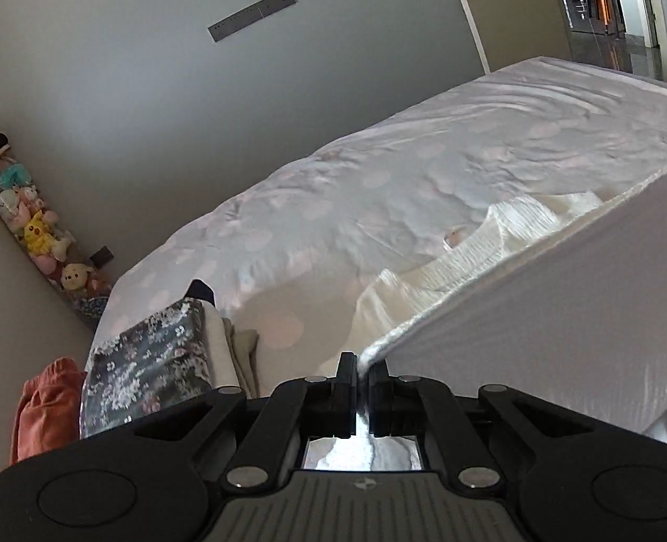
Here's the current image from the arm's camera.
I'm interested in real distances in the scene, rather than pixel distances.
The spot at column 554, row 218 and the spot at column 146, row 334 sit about 0.66 meters from each other.
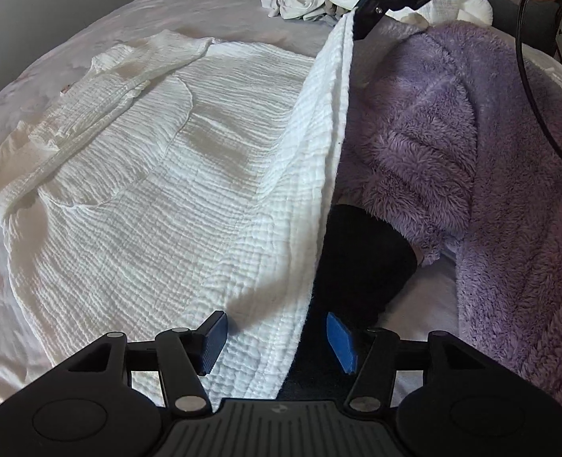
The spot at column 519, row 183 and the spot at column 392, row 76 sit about 0.13 meters from each other.
